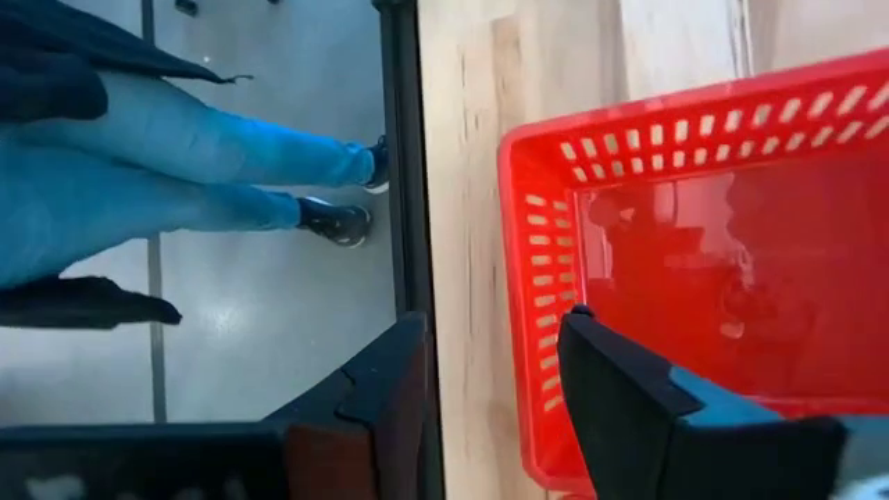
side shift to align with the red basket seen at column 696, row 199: 84 mm to the right.
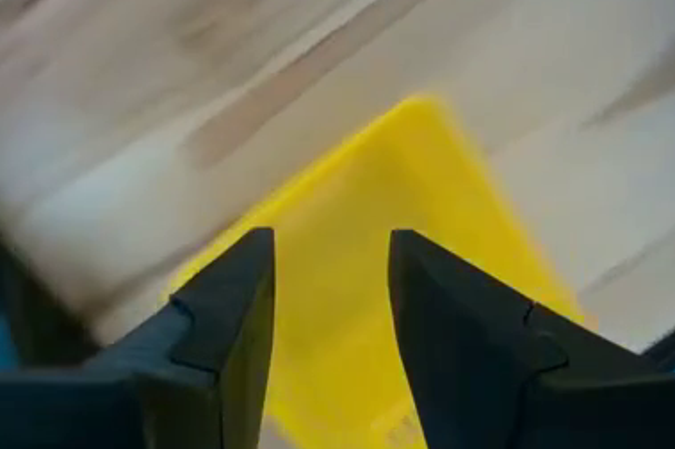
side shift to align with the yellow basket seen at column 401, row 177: 43 mm to the right.
